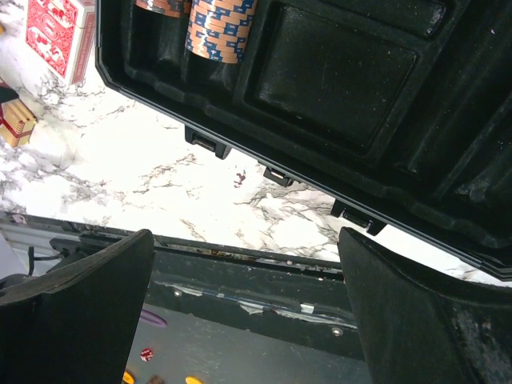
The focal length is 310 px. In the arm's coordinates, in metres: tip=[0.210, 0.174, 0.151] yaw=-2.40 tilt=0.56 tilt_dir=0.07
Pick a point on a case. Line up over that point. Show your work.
Case: pixel (374, 102)
Spot straight below the gripper: (297, 174)
Offset right in the image ≈ 0.034 m
Offset up in the image ≈ 0.039 m
Image right, in the arm's axes = (cos(yaw), sin(yaw)) = (cos(-2.40), sin(-2.40)) = (-0.737, -0.675)
Image up, in the arm's axes = (-sin(yaw), cos(yaw)) = (0.675, -0.737)
Move = offset right * image right + offset up * image up = 0.034 * (-0.737, -0.675) + 0.039 * (0.675, -0.737) = (0.001, -0.052) m
Goal = tip + move = (0.210, 0.174) + (0.001, -0.052) = (0.211, 0.122) m
Distance to move = sqrt(0.001^2 + (-0.052)^2) = 0.052 m
Lined up already (within 0.02 m)? 0.052 >= 0.02, so no
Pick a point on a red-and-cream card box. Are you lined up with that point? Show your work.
Red-and-cream card box: pixel (59, 27)
Spot straight below the gripper: (297, 174)
Offset right in the image ≈ -0.256 m
Offset up in the image ≈ 0.082 m
Image right, in the arm's axes = (cos(yaw), sin(yaw)) = (cos(-2.40), sin(-2.40)) = (-0.737, -0.675)
Image up, in the arm's axes = (-sin(yaw), cos(yaw)) = (0.675, -0.737)
Move = offset right * image right + offset up * image up = -0.256 * (-0.737, -0.675) + 0.082 * (0.675, -0.737) = (0.244, 0.112) m
Goal = tip + move = (0.210, 0.174) + (0.244, 0.112) = (0.454, 0.286) m
Distance to move = sqrt(0.244^2 + 0.112^2) = 0.268 m
Lined up (within 0.02 m)? 0.268 >= 0.02, so no
